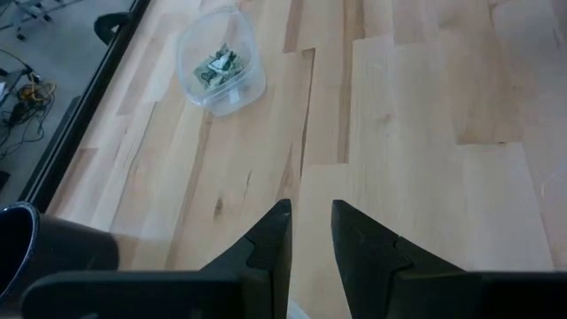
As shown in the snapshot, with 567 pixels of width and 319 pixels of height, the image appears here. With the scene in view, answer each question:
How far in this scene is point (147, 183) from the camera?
1.109 ft

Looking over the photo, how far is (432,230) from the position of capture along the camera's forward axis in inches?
8.29

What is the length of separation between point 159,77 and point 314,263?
14.08 inches

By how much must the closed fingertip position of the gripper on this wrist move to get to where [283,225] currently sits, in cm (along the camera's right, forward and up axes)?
(-1.1, -2.7, 0.1)

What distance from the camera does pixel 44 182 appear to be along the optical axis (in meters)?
0.386

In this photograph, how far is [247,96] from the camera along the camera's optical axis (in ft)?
1.125

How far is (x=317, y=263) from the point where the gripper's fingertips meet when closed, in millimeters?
136

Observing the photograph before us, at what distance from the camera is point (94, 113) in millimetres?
447

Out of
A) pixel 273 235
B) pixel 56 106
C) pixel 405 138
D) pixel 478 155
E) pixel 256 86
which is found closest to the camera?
pixel 273 235

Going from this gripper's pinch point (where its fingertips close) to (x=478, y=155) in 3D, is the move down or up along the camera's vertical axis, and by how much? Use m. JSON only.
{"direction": "up", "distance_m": 0.024}

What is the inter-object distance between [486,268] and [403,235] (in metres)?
0.055

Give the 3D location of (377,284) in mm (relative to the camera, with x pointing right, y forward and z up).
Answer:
(22, 67, -29)

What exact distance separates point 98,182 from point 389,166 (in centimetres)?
35.6

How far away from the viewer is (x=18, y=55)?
9.527 feet

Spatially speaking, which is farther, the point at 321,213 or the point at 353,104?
the point at 353,104

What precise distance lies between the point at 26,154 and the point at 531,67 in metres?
2.822

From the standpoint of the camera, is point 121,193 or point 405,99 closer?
point 405,99

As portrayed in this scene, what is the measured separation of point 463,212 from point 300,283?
5.28 inches

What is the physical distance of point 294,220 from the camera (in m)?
0.252

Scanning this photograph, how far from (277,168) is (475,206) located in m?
0.167

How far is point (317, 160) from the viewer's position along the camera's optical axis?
271mm

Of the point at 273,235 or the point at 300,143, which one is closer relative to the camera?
the point at 273,235

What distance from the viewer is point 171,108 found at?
384 mm

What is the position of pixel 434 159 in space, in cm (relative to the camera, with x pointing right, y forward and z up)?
(12.1, 23.3, 0.3)

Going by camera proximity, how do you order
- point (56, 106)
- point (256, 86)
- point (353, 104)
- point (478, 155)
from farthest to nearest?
point (56, 106) → point (256, 86) → point (353, 104) → point (478, 155)

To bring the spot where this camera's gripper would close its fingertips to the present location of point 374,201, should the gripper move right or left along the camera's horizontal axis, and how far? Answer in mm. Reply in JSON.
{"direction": "right", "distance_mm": 62}

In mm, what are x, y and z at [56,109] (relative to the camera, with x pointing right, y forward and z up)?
(-1801, 2222, 415)
